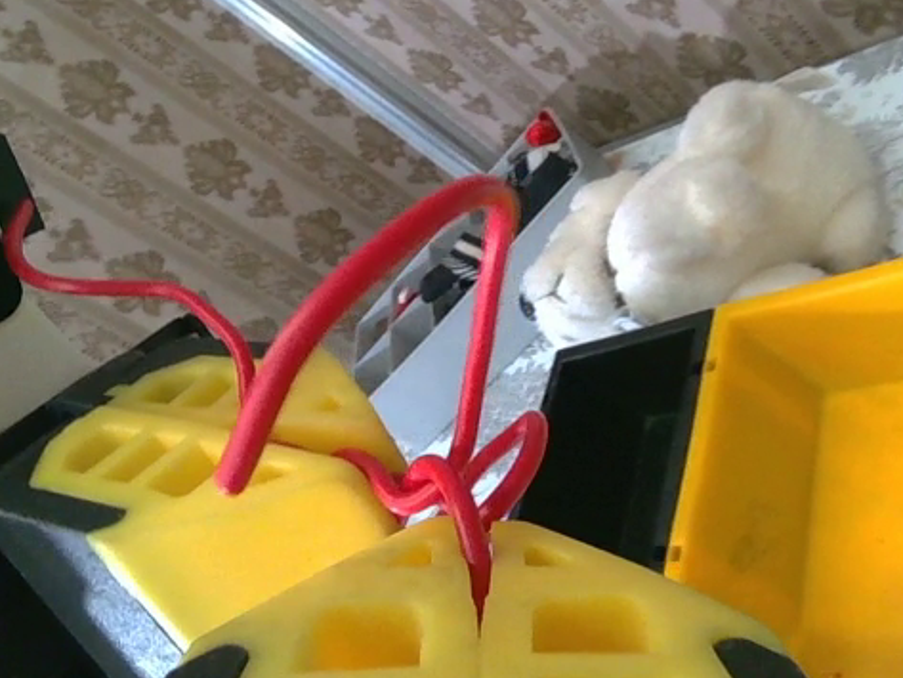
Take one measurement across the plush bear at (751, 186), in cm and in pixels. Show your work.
Real size ≈ 19.6 cm
Edge pixels: (549, 243), (867, 154)
Apparent size = sqrt((867 - 549)^2 + (243 - 154)^2) = 330 px
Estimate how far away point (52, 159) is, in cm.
70.9
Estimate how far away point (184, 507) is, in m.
0.103
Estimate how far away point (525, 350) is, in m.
0.651
